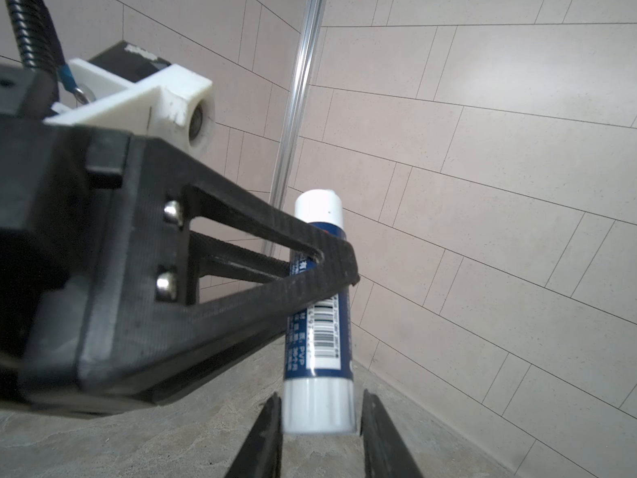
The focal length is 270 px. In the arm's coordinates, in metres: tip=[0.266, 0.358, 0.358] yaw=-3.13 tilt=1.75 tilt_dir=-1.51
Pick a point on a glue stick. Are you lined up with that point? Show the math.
Glue stick: pixel (320, 330)
Spot straight below the gripper: (319, 412)
Offset right in the image: about -0.005 m
Offset up in the image: about 0.006 m
Image right, in the arm's axes = (cos(yaw), sin(yaw)) = (cos(-3.13), sin(-3.13)) = (-1.000, -0.012)
Image up, in the arm's axes = (-sin(yaw), cos(yaw)) = (0.012, -1.000)
Move = offset right * image right + offset up * image up = -0.005 * (-1.000, -0.012) + 0.006 * (0.012, -1.000) = (0.005, -0.006) m
Goal = tip + move = (0.266, 0.358) + (0.005, -0.006) = (0.271, 0.352) m
Length of the move = sqrt(0.005^2 + (-0.006)^2) = 0.008 m
Lined up (within 0.02 m)? 0.008 < 0.02, so yes
